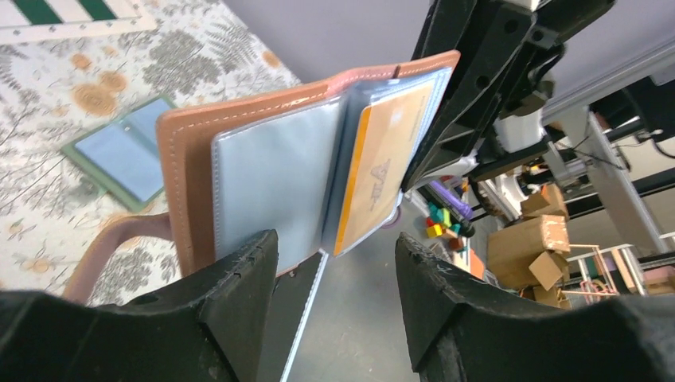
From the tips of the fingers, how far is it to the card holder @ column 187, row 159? 7.3 centimeters.
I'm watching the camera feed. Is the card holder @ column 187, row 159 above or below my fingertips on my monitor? Above.
